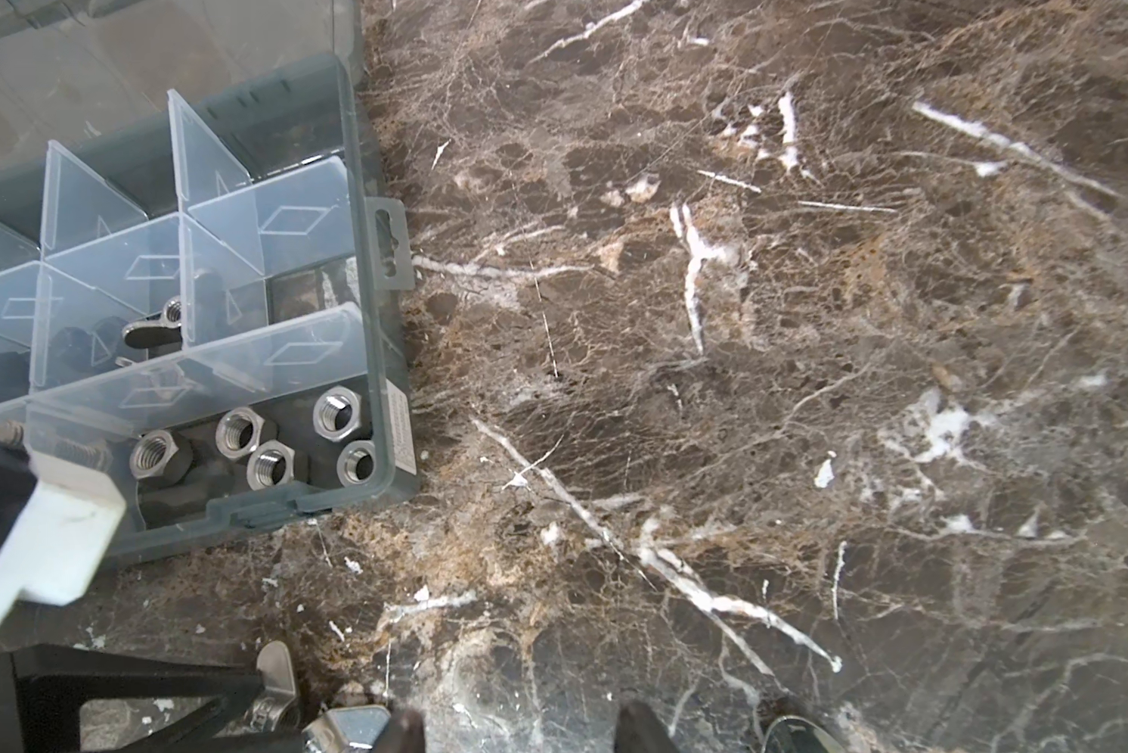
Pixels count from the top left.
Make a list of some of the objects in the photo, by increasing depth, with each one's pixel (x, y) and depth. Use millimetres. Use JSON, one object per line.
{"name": "silver hex nut", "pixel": [356, 462], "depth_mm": 234}
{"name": "silver hex nut", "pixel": [274, 462], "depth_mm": 242}
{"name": "silver hex nut", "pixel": [340, 414], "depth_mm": 246}
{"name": "silver hex nut", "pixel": [239, 432], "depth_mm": 249}
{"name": "silver hex nut", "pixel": [161, 457], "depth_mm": 255}

